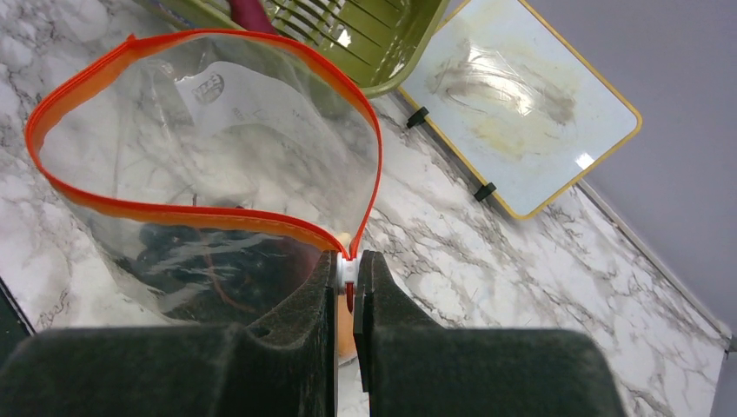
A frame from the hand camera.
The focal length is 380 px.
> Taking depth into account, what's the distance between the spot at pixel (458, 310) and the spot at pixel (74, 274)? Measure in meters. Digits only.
0.398
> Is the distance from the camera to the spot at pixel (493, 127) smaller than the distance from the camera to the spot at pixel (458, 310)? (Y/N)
N.
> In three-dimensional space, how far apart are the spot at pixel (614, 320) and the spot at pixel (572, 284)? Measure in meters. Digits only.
0.081
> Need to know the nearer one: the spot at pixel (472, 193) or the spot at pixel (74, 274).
spot at pixel (74, 274)
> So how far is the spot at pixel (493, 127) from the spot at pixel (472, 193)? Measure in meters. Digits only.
0.099
